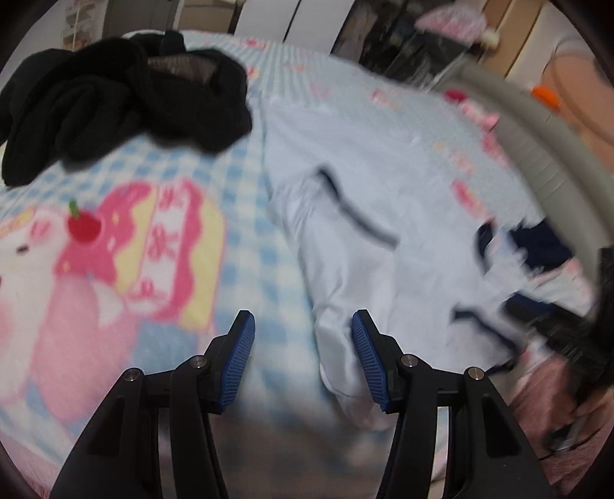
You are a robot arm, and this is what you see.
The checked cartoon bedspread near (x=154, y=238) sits 131 mm from the camera.
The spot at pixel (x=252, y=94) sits 363 mm from the camera.
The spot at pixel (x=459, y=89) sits 921 mm from the camera.
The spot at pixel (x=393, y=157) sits 362 mm from the camera.
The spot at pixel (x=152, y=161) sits 176 mm from the camera.
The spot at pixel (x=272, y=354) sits 124 mm from the camera.
